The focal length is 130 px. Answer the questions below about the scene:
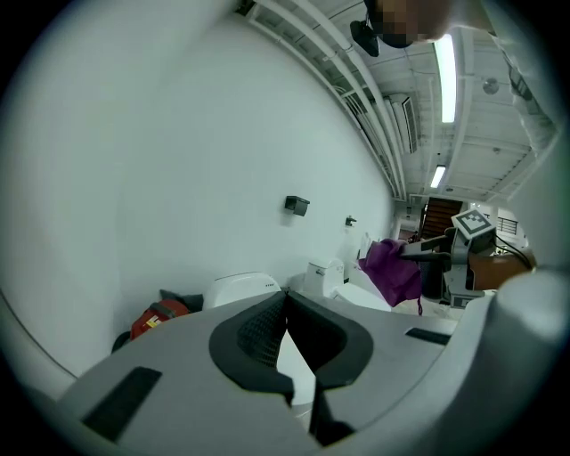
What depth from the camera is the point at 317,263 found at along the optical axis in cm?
108.5

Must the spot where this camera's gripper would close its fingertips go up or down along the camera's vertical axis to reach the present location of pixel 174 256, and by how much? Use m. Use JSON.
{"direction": "down", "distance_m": 0.121}

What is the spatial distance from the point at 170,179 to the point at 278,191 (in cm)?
70.8

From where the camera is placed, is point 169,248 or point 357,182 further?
point 357,182

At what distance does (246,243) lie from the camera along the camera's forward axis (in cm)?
91.7

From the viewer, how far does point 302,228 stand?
125.6 cm

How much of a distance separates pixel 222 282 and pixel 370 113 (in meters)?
2.386

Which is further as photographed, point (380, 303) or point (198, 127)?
point (380, 303)

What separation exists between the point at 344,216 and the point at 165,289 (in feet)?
6.525

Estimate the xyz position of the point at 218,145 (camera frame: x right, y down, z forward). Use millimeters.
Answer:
(-385, -476, 681)

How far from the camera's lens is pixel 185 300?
596 millimetres

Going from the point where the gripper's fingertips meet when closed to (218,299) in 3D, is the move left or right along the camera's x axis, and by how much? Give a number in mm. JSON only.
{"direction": "left", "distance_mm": 279}

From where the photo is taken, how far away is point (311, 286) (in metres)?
1.075

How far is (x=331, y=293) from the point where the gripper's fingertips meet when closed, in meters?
1.071

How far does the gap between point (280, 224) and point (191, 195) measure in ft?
2.190

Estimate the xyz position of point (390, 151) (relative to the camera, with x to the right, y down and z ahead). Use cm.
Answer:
(199.2, -139.6, 195.0)

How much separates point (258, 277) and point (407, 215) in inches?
290.65

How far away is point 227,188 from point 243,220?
0.759ft

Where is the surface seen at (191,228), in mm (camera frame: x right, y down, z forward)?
(-526, 13, 676)

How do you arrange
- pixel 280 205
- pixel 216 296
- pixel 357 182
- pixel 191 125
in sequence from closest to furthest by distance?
pixel 216 296
pixel 191 125
pixel 280 205
pixel 357 182

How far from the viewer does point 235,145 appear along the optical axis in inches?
29.23

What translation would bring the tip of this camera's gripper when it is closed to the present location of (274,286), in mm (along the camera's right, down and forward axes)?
(-60, 279, 596)

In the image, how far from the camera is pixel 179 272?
65.7 centimetres

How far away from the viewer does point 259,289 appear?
2.140ft

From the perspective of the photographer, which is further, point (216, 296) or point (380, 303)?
point (380, 303)

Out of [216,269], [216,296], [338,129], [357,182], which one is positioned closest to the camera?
[216,296]

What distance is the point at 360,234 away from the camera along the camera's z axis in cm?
231.6
